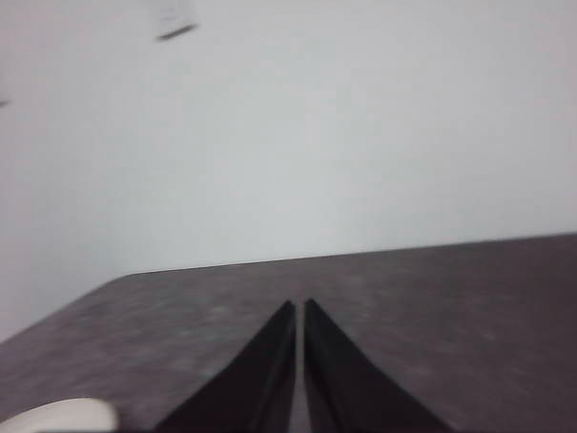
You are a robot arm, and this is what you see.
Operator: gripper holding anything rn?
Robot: Nothing that can be seen
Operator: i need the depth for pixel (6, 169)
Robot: I'd say 1.071 metres.
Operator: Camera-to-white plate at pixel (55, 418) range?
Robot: It's 0.491 metres away.
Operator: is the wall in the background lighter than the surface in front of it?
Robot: Yes, the wall is pale and the surface is dark grey.
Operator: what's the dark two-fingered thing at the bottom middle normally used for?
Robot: It's a gripper, used for grasping and moving objects.
